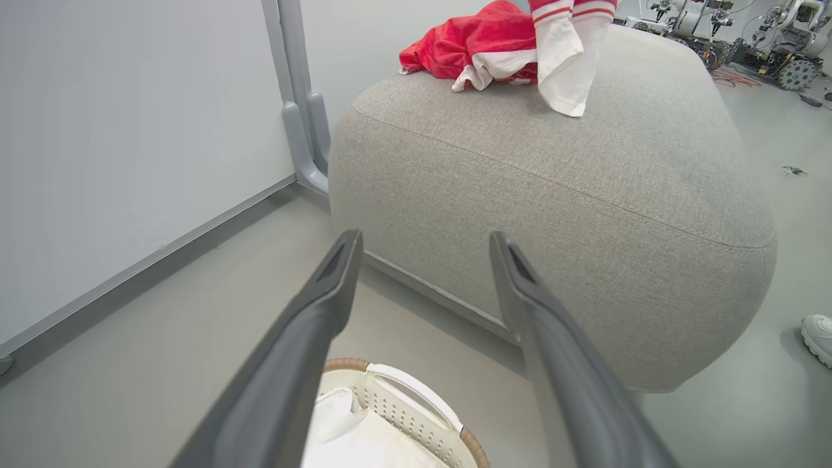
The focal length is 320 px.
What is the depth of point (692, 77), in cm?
55.4
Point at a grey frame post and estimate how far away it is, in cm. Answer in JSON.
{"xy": [299, 97], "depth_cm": 66.7}
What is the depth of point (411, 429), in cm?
38.7
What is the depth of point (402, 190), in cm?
40.8
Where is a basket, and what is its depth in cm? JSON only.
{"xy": [403, 399], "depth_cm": 35.8}
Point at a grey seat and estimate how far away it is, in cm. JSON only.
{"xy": [553, 182], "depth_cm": 33.2}
